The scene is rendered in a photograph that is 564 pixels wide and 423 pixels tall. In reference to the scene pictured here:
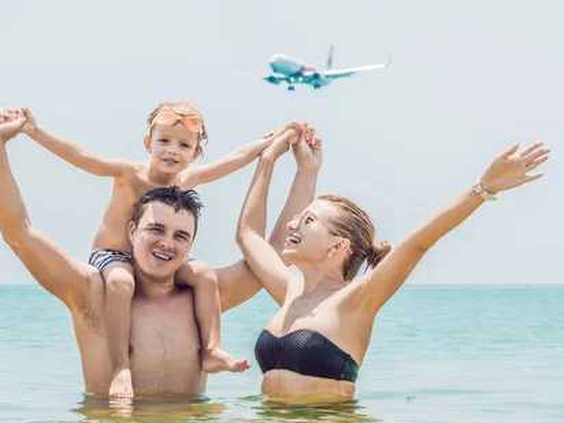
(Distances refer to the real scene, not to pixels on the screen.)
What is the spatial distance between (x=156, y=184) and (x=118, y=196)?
25 centimetres

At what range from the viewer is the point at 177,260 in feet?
21.6

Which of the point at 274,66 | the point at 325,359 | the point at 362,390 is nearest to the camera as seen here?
the point at 325,359

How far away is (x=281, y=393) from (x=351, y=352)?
47cm

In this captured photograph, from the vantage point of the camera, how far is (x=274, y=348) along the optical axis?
259 inches

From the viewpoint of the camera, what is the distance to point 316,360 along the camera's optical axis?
20.9ft

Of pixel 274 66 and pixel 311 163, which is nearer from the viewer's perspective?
pixel 311 163

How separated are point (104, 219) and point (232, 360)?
132 cm

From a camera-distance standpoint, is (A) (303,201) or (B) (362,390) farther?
(B) (362,390)

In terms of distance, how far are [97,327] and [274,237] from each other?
53.3 inches

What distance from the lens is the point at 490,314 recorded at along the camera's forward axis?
4332cm

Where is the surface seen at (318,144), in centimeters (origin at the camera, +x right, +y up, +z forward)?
(23, 42, 749)

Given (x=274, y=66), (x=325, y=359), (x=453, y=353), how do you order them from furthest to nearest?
(x=274, y=66) → (x=453, y=353) → (x=325, y=359)

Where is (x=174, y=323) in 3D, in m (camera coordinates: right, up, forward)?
(-0.61, -0.64, 6.74)

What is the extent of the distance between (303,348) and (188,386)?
2.78 feet

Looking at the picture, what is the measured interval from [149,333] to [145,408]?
43cm

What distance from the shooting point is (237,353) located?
17273 millimetres

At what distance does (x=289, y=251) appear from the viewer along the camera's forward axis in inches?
260

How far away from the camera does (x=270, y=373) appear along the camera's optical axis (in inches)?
263

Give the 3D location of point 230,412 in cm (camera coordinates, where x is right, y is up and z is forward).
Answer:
(-29, -114, 671)

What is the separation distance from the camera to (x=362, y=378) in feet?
36.3

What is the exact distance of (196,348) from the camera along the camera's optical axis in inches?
266

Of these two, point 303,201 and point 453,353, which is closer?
point 303,201
